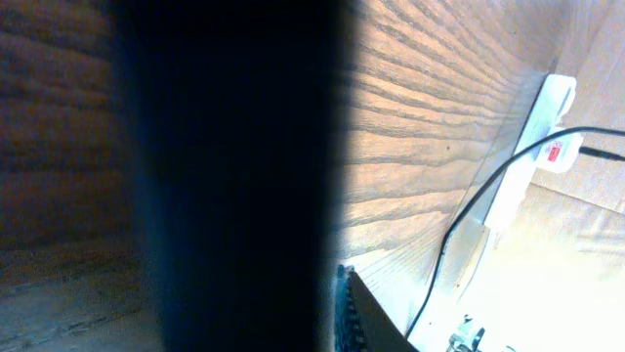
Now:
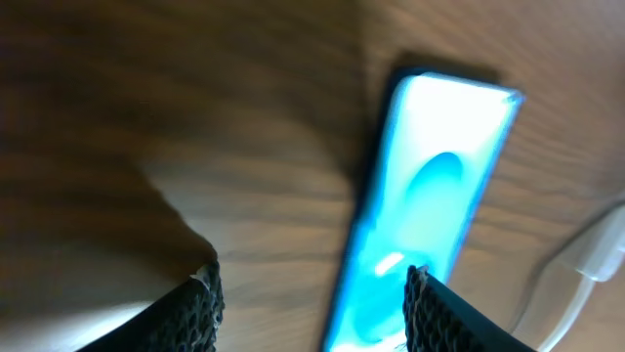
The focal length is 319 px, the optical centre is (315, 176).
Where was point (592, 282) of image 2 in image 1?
[496, 231]
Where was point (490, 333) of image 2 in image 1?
on the gripper
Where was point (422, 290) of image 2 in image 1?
on the gripper
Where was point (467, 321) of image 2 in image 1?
on the gripper
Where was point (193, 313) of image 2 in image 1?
on the gripper
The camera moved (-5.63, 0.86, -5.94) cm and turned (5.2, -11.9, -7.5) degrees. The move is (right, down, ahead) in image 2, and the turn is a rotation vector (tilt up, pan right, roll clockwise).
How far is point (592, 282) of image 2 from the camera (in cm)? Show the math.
In image 1: (496, 231)
Lens distortion: small
With the camera's turn undone = (496, 231) rotated by (-5.2, 11.9, 7.5) degrees = (590, 305)
Disparity in y = 305 - 282 = 23 px
Pixels from centre = 305 - 176 = 129 px
Depth = (focal length * move down - pixels from centre * move ahead) / disparity = (319 * 0.86 - 129 * (-5.94)) / 23 = (274.34 - (-766.26)) / 23 = 1040.6 / 23 = 45.2 cm
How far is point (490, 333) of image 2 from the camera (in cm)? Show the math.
In image 1: it moves with the camera, so can't triangulate
Estimated depth: about 6.2 cm
